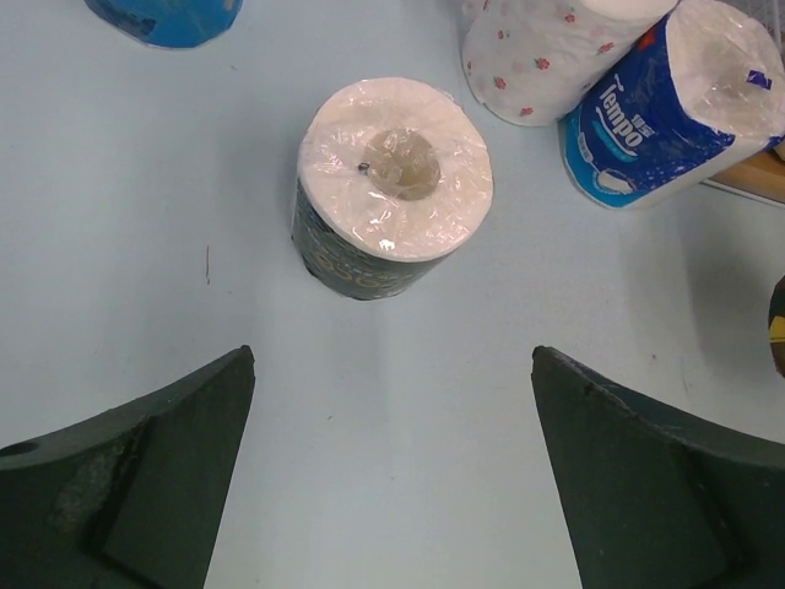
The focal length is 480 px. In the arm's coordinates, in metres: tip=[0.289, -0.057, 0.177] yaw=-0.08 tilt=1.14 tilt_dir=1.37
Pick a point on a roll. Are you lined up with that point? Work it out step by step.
Roll: pixel (396, 177)
Where the gripper would land if lowered vertically: (331, 387)
Offset right in the image ≈ 0.018 m
Offset up in the image ≈ 0.096 m
Image right, in the arm's axes = (cos(yaw), sin(yaw)) = (cos(-0.08), sin(-0.08)) = (0.997, -0.080)
Image up, in the arm's axes = (-sin(yaw), cos(yaw)) = (0.080, 0.997)
Move = offset right * image right + offset up * image up = 0.018 * (0.997, -0.080) + 0.096 * (0.080, 0.997) = (0.026, 0.094) m
Target = tip + move = (0.289, -0.057) + (0.026, 0.094) = (0.315, 0.037) m
Distance to move = sqrt(0.026^2 + 0.094^2) = 0.098 m
Lined up (within 0.02 m)? 0.098 >= 0.02, so no
